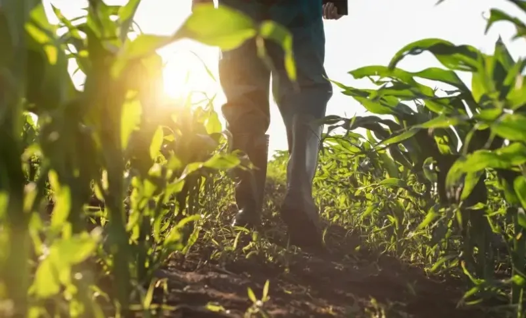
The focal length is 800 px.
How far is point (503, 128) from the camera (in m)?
1.534
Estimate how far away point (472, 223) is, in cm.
171.3
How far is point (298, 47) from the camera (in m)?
2.421
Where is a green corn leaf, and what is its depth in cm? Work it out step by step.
Position in the image: (217, 27)
Endpoints: (182, 26), (256, 29)
Apparent size = sqrt((256 - 182)^2 + (29 - 26)^2) = 74 px
Physical size ≈ 12.6 cm
Distance = focal length * physical size / apparent size = 800 * 12.6 / 74 = 136.2 cm
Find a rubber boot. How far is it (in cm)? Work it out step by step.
Position in the image: (302, 184)
Endpoints: (302, 245), (303, 115)
Apparent size = sqrt((303 - 302)^2 + (245 - 115)^2) = 130 px
Physical size ≈ 38.1 cm
Distance = focal length * physical size / apparent size = 800 * 38.1 / 130 = 234.5 cm
